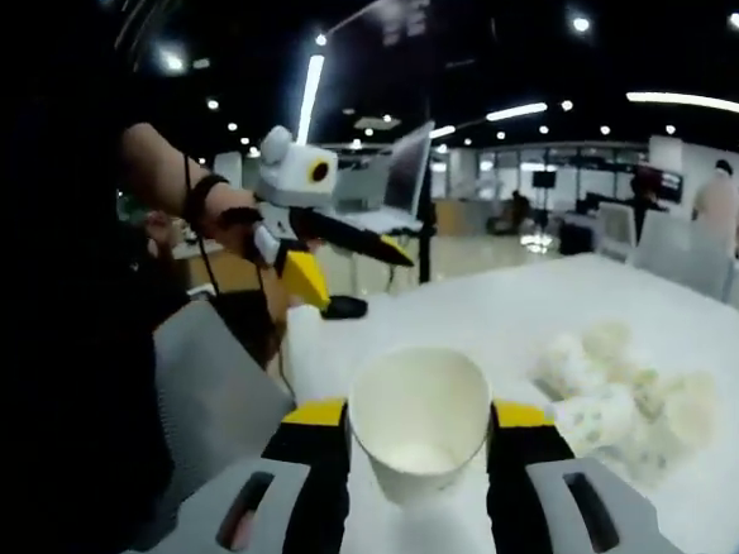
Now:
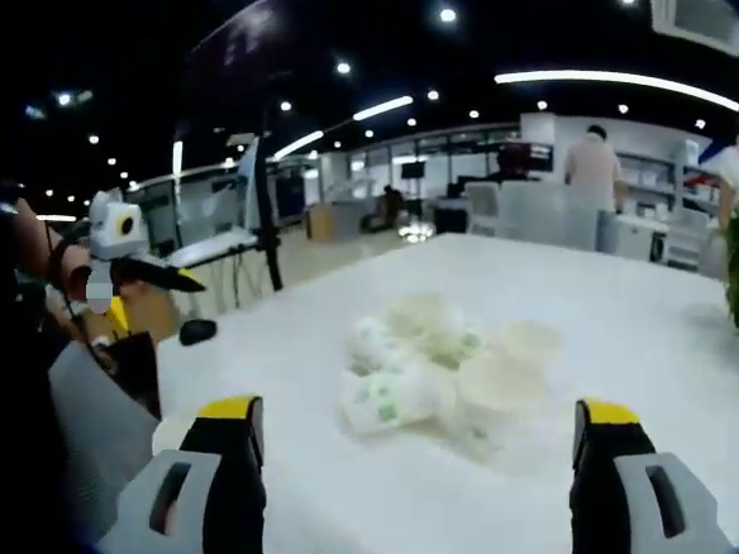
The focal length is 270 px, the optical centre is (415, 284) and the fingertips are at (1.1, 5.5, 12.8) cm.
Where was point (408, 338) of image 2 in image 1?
[600, 365]
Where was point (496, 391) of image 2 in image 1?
[686, 430]
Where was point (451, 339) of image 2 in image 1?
[633, 372]
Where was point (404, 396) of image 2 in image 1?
[611, 423]
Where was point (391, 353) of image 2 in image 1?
[590, 378]
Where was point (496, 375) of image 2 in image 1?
[687, 417]
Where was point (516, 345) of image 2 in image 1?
[700, 395]
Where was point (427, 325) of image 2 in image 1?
[613, 355]
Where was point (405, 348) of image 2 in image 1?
[601, 375]
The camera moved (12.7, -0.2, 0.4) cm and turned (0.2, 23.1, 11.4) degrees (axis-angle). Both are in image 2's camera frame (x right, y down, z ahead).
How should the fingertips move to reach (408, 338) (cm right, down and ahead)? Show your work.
Same point in image 1: (600, 365)
Lens distortion: too large to triangulate
Depth by eye ≈ 32.6 cm
Right of the camera ≈ -0.9 cm
Down from the camera ≈ 6.7 cm
From the fingertips = (right, down, depth) − fingertips = (-0.9, 6.7, 32.6) − (1.1, 5.5, 12.8) = (-2.0, 1.2, 19.8) cm
Would closing now pinch that exact spot? no
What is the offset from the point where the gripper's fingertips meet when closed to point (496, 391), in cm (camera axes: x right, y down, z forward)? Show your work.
Same point in image 1: (686, 430)
Lens distortion: too large to triangulate
Depth by eye ≈ 18.7 cm
Right of the camera ≈ 6.2 cm
Down from the camera ≈ 8.2 cm
From the fingertips = (right, down, depth) − fingertips = (6.2, 8.2, 18.7) − (1.1, 5.5, 12.8) = (5.1, 2.7, 5.9) cm
Would closing now pinch that exact spot? no
